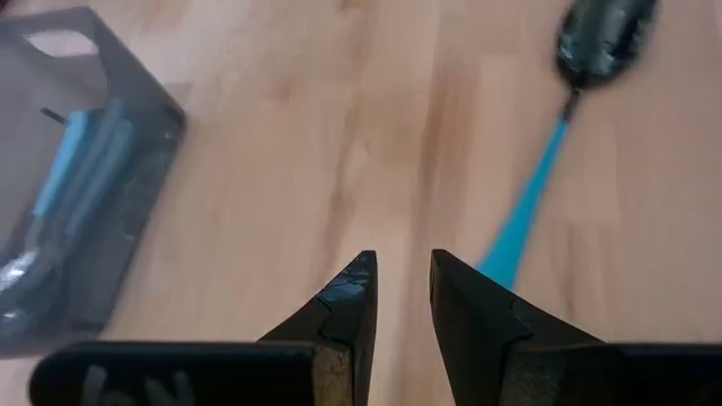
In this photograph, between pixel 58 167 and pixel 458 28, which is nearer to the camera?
pixel 458 28

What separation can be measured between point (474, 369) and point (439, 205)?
0.404 feet

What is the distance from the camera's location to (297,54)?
10.30 inches

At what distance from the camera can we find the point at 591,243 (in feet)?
0.529

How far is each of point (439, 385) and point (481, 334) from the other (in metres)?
0.106

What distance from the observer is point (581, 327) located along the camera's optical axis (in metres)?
0.150

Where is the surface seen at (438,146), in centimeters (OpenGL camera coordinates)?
(4.1, 3.3, -20.1)

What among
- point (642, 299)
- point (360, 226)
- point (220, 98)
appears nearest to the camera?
point (642, 299)

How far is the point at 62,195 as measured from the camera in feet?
0.838

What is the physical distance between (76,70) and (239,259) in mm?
195

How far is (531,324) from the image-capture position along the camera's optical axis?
62 millimetres

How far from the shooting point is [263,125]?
24.4 cm

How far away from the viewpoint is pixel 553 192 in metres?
0.174

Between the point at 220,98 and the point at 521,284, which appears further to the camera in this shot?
the point at 220,98

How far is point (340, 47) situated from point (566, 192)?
6.78 inches

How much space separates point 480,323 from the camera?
67 millimetres

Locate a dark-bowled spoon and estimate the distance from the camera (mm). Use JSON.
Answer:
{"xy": [542, 179], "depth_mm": 175}

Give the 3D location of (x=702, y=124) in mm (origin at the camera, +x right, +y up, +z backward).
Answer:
(157, 38, -168)
